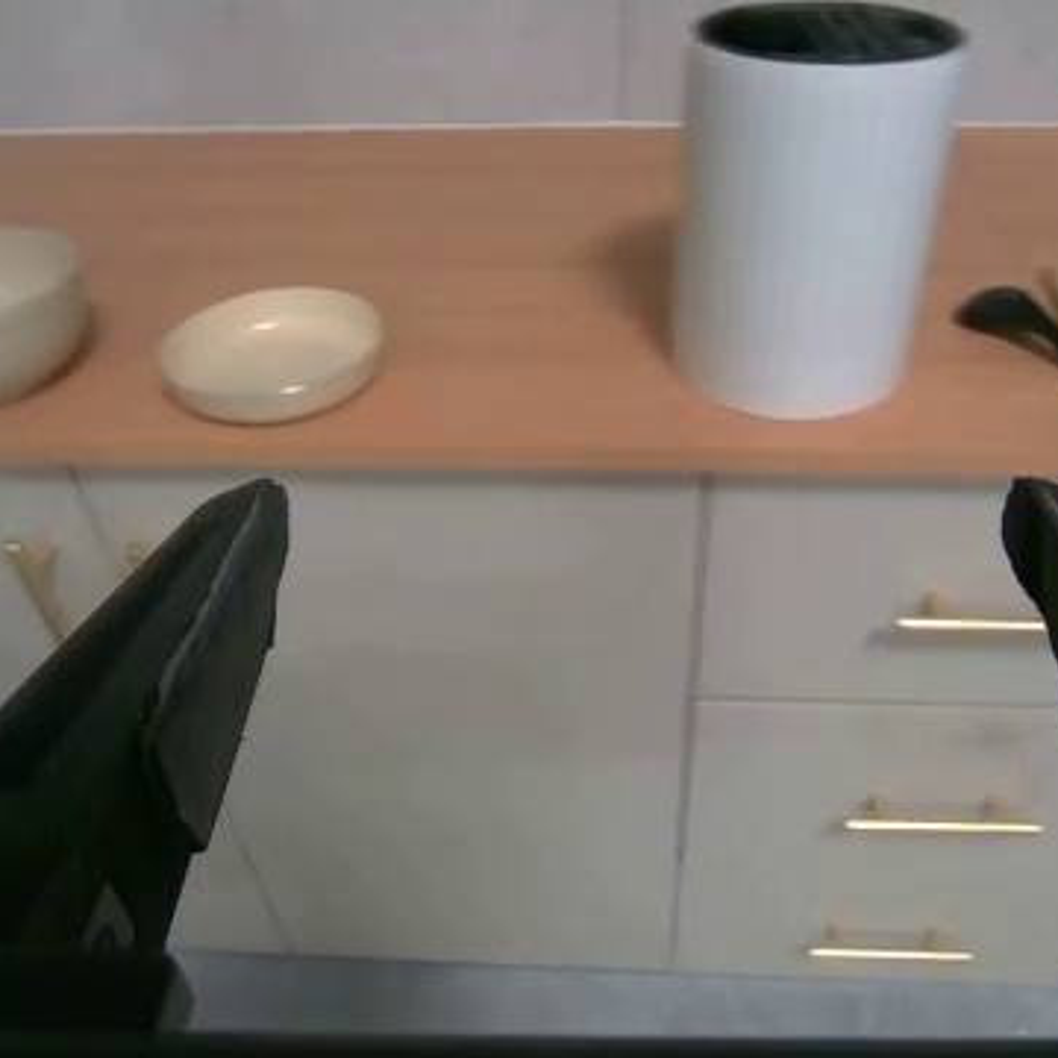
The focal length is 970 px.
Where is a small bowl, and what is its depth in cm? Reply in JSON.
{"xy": [274, 354], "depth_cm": 60.9}
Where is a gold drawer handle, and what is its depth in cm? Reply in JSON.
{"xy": [883, 821], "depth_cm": 77.4}
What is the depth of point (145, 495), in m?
0.58
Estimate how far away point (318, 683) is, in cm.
70.8
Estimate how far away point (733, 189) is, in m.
0.48
